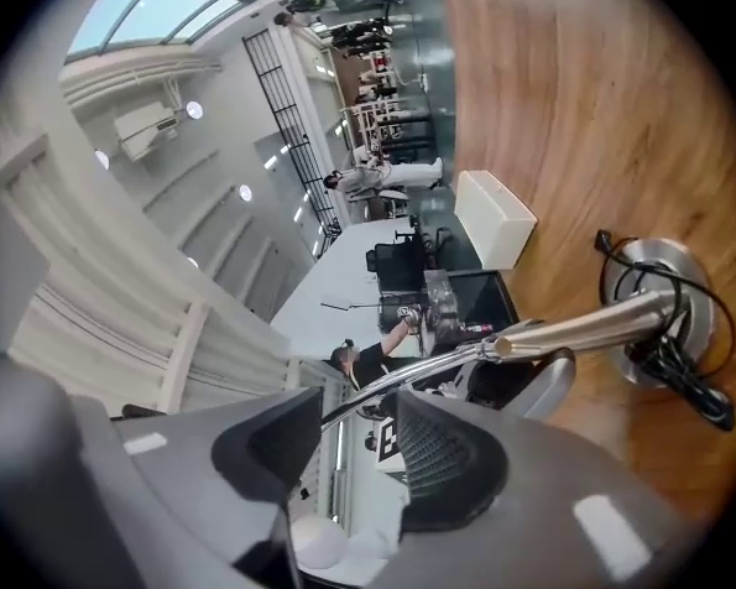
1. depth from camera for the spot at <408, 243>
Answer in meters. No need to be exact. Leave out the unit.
2.6
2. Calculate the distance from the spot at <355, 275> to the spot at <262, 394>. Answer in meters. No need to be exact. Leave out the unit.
2.7
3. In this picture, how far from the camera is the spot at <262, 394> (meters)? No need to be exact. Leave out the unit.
2.2
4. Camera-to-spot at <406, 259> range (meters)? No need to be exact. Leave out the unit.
2.7
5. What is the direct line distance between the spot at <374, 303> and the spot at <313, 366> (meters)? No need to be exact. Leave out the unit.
1.6
